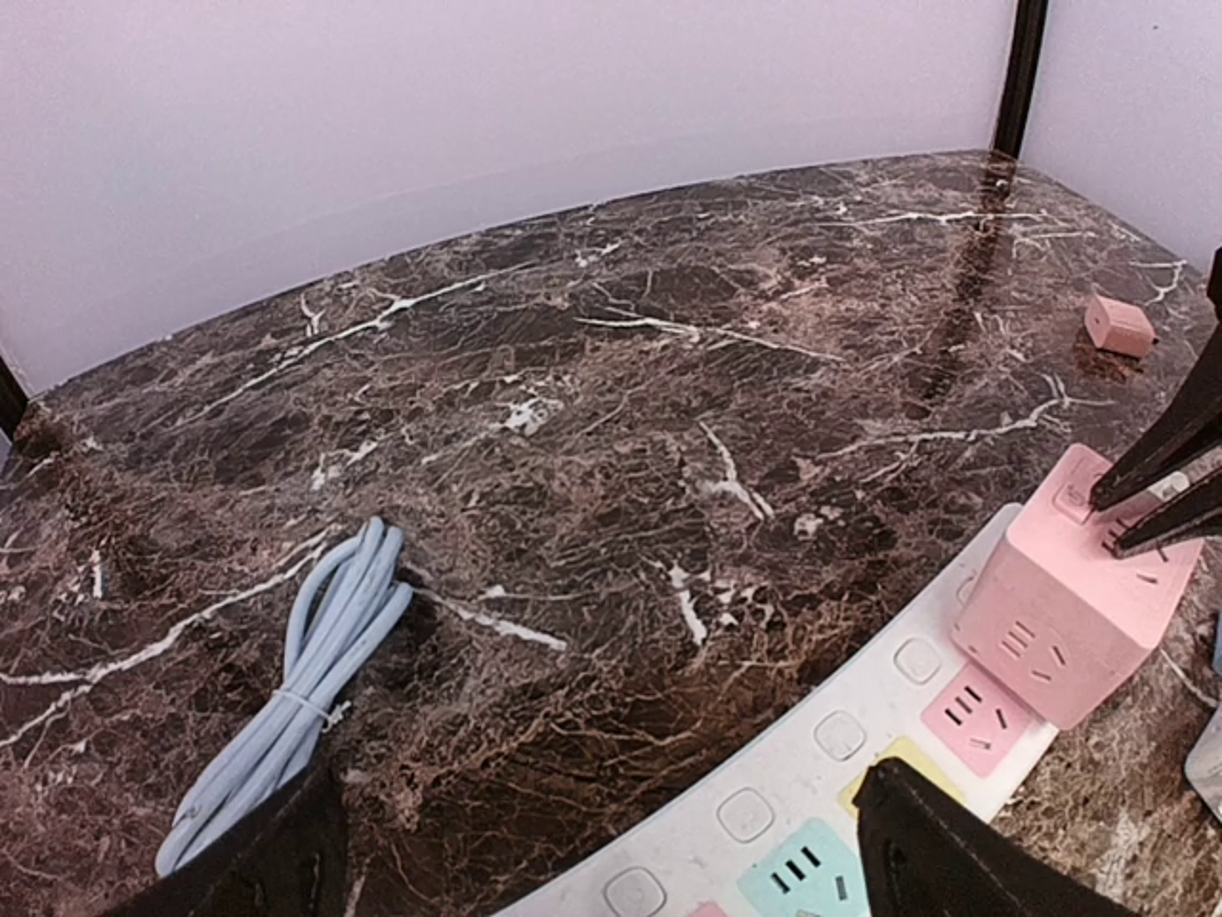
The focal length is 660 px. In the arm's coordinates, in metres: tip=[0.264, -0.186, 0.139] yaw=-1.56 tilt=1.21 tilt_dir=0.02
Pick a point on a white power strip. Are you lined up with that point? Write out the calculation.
White power strip: at (757, 841)
Where the gripper would land, going straight down: (621, 892)
Gap right in the picture ≈ 0.041 m
Gap up in the picture ≈ 0.014 m
Picture right, in the arm's axes = (cos(yaw), sin(yaw)) = (cos(-1.56), sin(-1.56)) = (0.011, -1.000)
Picture up, in the arm's axes = (-sin(yaw), cos(yaw)) = (1.000, 0.011)
Move = gap right × picture right + gap up × picture up = 0.041 × (0.011, -1.000) + 0.014 × (1.000, 0.011) = (0.014, -0.041) m
Goal = tip + move = (0.264, -0.186) + (0.014, -0.041) = (0.278, -0.227) m
Distance to move = √(0.014² + (-0.041)²) = 0.043 m
Lined up (within 0.02 m)? 0.043 ≥ 0.02, so no
